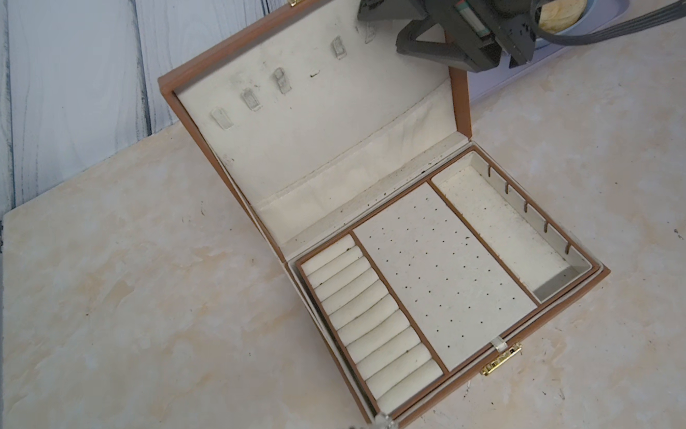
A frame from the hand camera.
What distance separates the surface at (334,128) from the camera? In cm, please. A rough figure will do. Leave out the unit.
32
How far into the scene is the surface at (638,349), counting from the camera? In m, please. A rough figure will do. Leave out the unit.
0.30
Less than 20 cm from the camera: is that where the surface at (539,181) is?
no
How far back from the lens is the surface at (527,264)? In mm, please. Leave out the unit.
294
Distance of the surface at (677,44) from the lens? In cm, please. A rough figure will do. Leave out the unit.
45
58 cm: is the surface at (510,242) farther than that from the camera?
no
